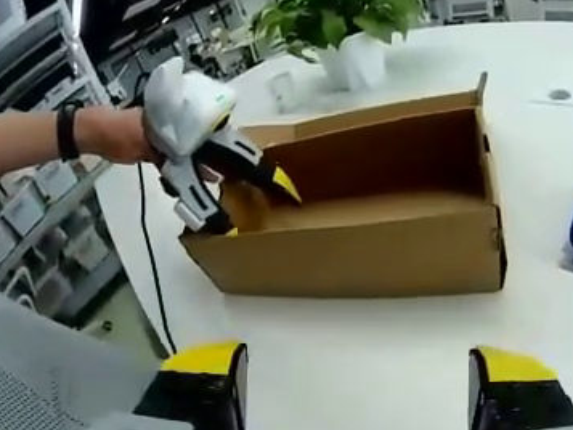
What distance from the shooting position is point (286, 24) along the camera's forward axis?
0.648 m

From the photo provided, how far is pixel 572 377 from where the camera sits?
0.461ft

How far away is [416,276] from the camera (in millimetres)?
242

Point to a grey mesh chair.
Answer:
[26, 389]

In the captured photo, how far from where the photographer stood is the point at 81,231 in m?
2.225

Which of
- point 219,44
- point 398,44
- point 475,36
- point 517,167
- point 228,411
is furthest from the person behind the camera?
point 219,44

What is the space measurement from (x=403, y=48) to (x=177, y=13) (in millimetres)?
5498

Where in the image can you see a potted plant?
(342, 20)

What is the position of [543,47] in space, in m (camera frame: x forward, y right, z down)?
(0.528, 0.557, -0.379)

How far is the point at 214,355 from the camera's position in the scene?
104mm

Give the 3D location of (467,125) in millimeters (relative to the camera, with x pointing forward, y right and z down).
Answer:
(289, 175, -87)

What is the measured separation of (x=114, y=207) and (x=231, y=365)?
2.965 ft

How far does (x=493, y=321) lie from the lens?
206mm

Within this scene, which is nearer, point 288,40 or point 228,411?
point 228,411

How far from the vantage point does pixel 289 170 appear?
42.5cm

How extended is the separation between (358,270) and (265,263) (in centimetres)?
8.7

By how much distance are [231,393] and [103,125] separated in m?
0.311

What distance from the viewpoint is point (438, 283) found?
238 mm

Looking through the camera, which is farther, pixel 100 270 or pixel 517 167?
pixel 100 270
